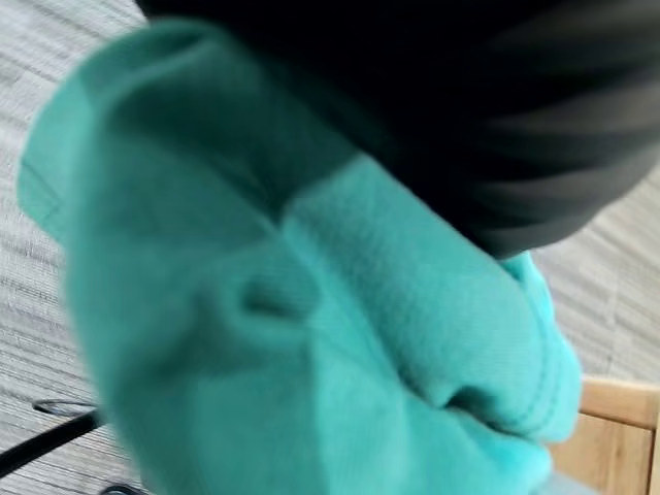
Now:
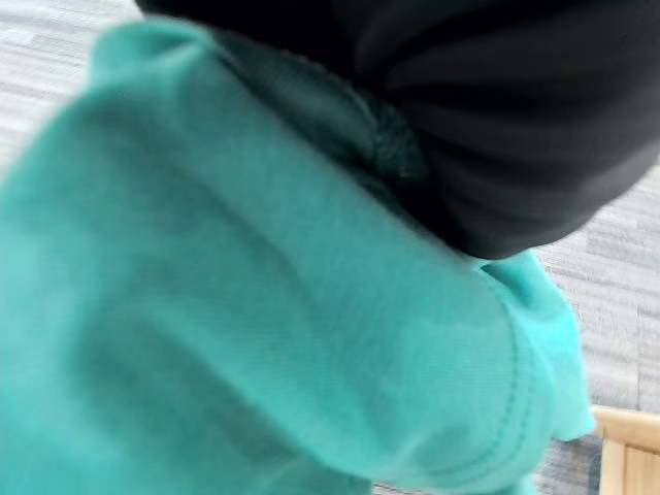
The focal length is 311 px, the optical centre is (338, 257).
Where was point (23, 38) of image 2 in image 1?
out of view
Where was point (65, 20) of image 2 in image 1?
out of view
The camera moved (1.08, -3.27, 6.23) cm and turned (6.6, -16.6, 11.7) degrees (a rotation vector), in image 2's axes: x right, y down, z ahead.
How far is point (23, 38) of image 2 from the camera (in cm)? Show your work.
Match in image 1: out of view, so can't triangulate
Depth ≈ 90.3 cm
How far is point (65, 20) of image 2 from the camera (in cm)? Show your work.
Match in image 1: out of view, so can't triangulate
Depth ≈ 92.7 cm
